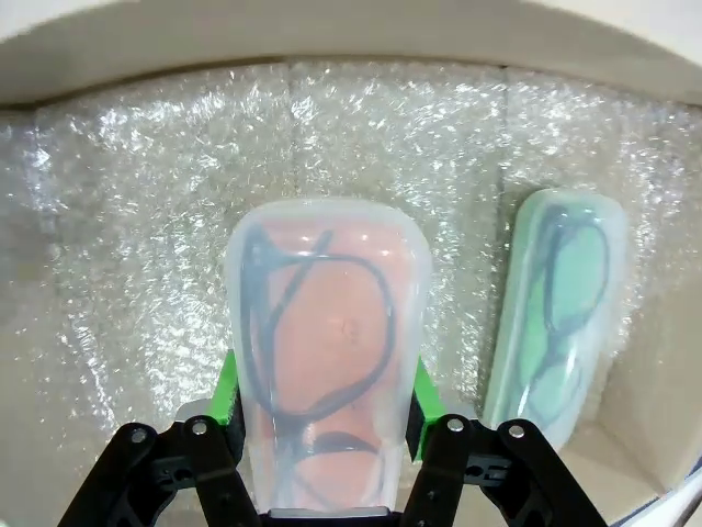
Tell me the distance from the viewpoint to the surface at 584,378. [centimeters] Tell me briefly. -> The depth of the surface at 584,378 is 19.3 centimeters.
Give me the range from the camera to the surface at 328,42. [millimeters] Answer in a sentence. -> The z-distance from the camera to the surface at 328,42 is 118 millimeters.
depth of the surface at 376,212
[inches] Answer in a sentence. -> The surface at 376,212 has a depth from the camera of 4.3 inches.
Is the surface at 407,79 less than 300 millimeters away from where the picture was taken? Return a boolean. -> True
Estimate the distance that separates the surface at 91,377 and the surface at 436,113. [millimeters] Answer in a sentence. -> The surface at 436,113 lies at a distance from the surface at 91,377 of about 207 millimeters.
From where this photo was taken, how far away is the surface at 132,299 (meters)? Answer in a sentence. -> In camera coordinates, the surface at 132,299 has a depth of 0.162 meters.
